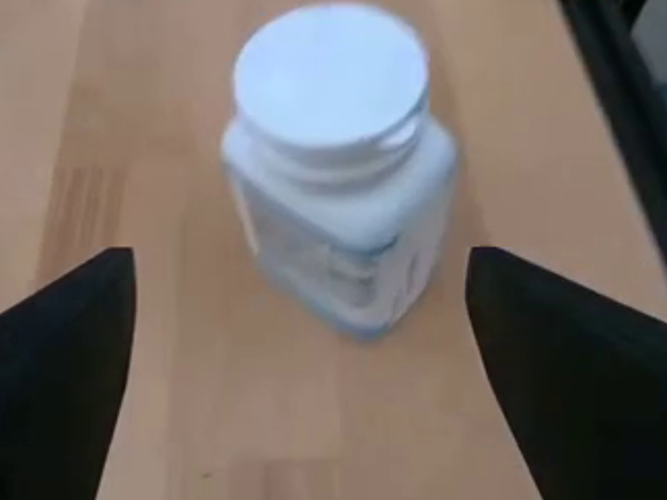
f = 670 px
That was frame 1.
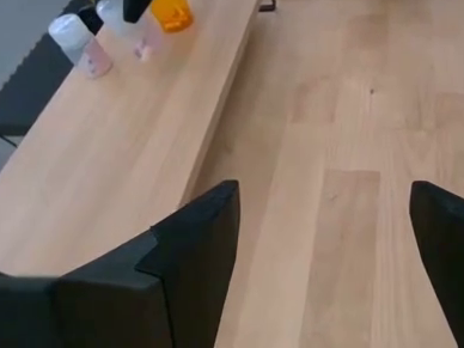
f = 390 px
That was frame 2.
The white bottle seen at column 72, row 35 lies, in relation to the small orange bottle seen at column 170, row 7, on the left side of it in the image.
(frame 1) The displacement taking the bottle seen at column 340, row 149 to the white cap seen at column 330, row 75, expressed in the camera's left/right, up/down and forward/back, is 0.1 centimetres left, 1.5 centimetres up and 0.7 centimetres forward.
